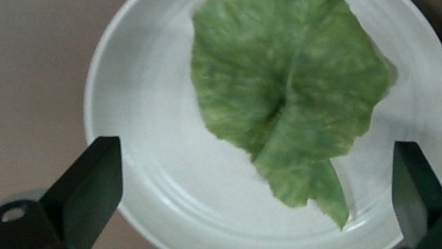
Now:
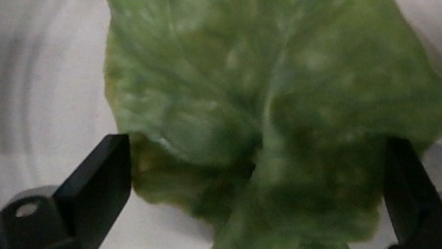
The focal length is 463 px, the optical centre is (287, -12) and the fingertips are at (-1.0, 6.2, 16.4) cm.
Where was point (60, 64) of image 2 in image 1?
[162, 60]
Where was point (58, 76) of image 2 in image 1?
[161, 67]
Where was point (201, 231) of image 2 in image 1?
[246, 157]
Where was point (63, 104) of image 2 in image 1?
[163, 83]
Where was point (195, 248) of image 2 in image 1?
[242, 167]
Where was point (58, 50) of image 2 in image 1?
[161, 52]
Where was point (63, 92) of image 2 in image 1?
[163, 76]
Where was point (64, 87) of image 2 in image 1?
[164, 73]
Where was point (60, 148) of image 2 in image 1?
[157, 109]
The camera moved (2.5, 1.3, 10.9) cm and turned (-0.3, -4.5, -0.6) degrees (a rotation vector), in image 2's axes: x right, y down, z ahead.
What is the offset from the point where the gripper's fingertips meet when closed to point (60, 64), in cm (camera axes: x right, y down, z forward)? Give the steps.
In image 1: (162, 60)
Lens distortion: small
Without the rotation = (162, 60) rotated by (0.3, 4.5, 0.6) degrees = (200, 55)
Parallax in x = 200 − 60 = 140 px
Pixels from centre = 200 − 287 = -87 px
Depth = (focal length × move right − pixels from centre × move ahead) ÷ parallax = (463 × 2.5 − (-87) × 10.9) ÷ 140 = (1157.5 − (-948.3)) ÷ 140 = 2105.8 ÷ 140 = 15.0 cm
Right of the camera = (x − centre x) × depth ÷ focal length = (60 − 287) × 15.0 ÷ 463 = -7.4 cm
Down from the camera = (y − centre y) × depth ÷ focal length = (64 − (-12)) × 15.0 ÷ 463 = 2.5 cm
From the fingertips = (right, down, depth) − fingertips = (-7.4, 2.5, 15.0) − (-1.0, 6.2, 16.4) = (-6.4, -3.7, -1.4) cm
Would closing now pinch that exact spot? no
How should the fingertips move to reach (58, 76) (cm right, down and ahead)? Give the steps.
In image 1: (161, 67)
Lens distortion: small
Without the rotation = (161, 67) rotated by (0.3, 4.5, 0.6) degrees = (199, 62)
Parallax in x = 199 − 58 = 141 px
Pixels from centre = 199 − 287 = -88 px
Depth = (focal length × move right − pixels from centre × move ahead) ÷ parallax = (463 × 2.5 − (-88) × 10.9) ÷ 141 = (1157.5 − (-959.2)) ÷ 141 = 2116.7 ÷ 141 = 15.0 cm
Right of the camera = (x − centre x) × depth ÷ focal length = (58 − 287) × 15.0 ÷ 463 = -7.4 cm
Down from the camera = (y − centre y) × depth ÷ focal length = (76 − (-12)) × 15.0 ÷ 463 = 2.9 cm
From the fingertips = (right, down, depth) − fingertips = (-7.4, 2.9, 15.0) − (-1.0, 6.2, 16.4) = (-6.4, -3.3, -1.4) cm
Would closing now pinch that exact spot? no
